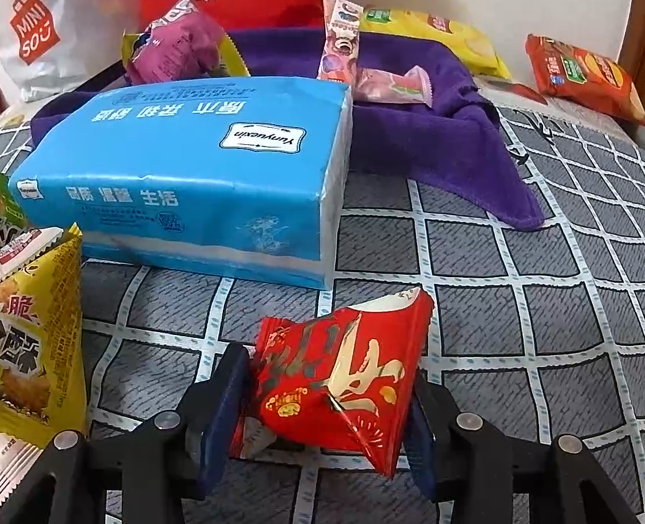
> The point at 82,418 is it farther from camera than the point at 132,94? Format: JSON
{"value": false}
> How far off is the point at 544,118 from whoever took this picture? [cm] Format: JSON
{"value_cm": 24.6}
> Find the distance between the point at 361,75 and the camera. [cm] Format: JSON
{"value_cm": 23.7}
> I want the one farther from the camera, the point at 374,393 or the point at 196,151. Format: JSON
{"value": "point at 196,151"}
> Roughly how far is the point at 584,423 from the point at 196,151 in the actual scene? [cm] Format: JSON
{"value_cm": 17.7}
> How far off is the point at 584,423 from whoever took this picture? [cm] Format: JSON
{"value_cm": 9.8}
